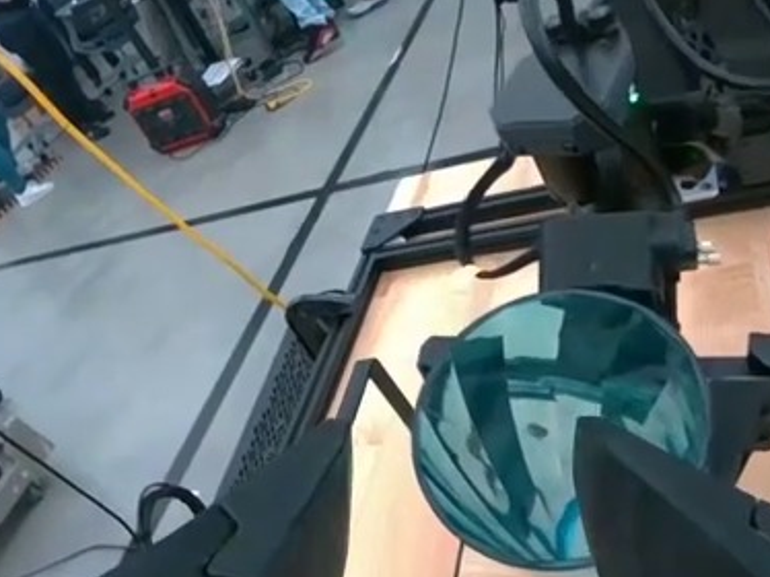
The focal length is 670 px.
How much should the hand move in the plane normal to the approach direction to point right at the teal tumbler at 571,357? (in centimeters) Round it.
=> 5 right, 4 down
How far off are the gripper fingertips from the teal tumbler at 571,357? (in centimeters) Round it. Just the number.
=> 15
